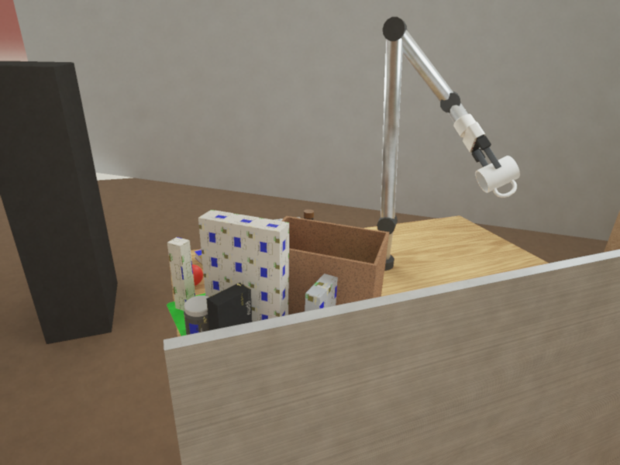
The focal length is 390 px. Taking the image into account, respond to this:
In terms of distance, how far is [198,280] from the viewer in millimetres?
1178

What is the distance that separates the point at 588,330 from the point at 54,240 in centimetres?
223.5

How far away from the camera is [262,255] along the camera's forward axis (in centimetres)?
87.1

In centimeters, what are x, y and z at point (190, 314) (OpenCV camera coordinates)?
(-26.3, 18.0, 86.4)

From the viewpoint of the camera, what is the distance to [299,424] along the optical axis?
0.603m

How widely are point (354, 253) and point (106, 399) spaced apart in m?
1.531

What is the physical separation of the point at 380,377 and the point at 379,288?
440 millimetres

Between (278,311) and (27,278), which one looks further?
(27,278)

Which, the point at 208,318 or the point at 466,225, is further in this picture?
the point at 466,225

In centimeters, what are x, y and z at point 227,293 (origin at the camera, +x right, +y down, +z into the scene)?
(-17.9, 13.2, 85.1)

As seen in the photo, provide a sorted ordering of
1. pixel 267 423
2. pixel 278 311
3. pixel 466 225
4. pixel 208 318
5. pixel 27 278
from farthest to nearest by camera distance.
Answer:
pixel 27 278
pixel 466 225
pixel 278 311
pixel 208 318
pixel 267 423

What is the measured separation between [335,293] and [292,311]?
0.146 m

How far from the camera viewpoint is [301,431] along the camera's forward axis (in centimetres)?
61.1

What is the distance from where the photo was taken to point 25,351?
2160 millimetres

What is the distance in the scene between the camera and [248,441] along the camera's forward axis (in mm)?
578

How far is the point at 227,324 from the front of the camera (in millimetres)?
848

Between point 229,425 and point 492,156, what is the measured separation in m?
0.957

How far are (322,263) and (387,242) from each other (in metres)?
0.218

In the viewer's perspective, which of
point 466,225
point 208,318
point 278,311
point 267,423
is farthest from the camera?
point 466,225

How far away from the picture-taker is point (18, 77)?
169.8cm

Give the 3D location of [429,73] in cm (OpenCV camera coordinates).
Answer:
(34.1, -45.4, 112.1)

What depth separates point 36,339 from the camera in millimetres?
2248
